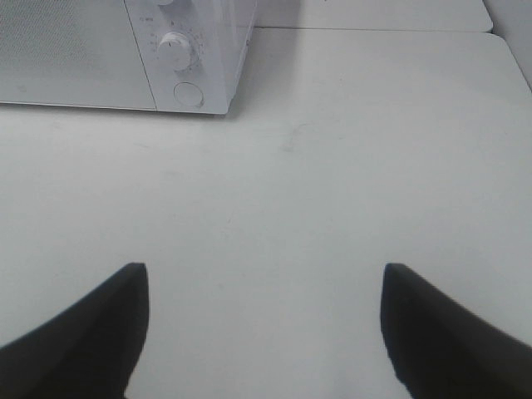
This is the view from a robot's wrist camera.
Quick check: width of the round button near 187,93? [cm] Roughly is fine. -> Around 4 cm
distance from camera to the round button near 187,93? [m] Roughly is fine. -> Around 0.51 m
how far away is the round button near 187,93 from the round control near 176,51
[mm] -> Around 69 mm
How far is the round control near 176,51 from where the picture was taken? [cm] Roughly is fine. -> Around 45 cm
